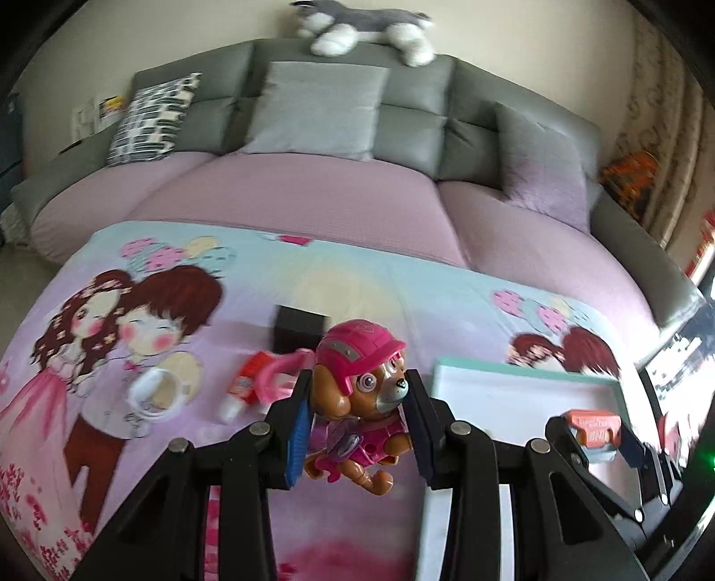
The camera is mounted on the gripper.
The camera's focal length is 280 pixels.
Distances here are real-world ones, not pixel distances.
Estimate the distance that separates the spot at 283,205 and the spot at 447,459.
20.2 inches
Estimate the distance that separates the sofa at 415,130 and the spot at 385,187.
15.2 inches
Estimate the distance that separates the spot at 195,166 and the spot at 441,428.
38.9 inches
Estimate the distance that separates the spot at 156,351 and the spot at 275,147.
27.2 inches
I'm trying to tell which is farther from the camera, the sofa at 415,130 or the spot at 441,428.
the sofa at 415,130
